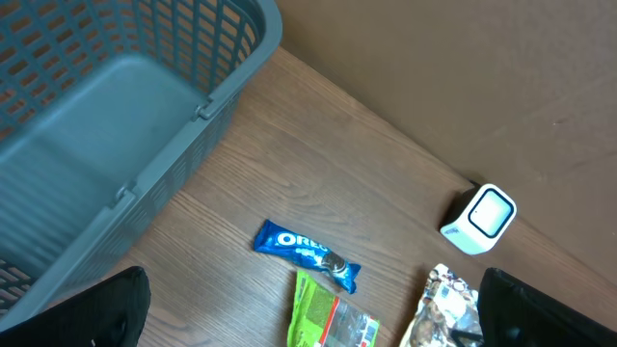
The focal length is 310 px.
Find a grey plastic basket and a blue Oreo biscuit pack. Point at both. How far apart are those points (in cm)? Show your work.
Grey plastic basket: at (127, 71), depth ≈ 53.7 cm
Blue Oreo biscuit pack: at (280, 242), depth ≈ 51.9 cm
Offset across the image ≈ 39.4 cm
Depth offset = 53.7 - 51.9 = 1.8 cm
Total distance = √(offset across the image² + depth offset²) = √(39.4² + 1.8²) = 39.4 cm
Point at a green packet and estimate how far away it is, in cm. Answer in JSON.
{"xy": [331, 324], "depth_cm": 50.0}
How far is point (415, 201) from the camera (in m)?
0.663
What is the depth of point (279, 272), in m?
0.535
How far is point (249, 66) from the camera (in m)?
0.329
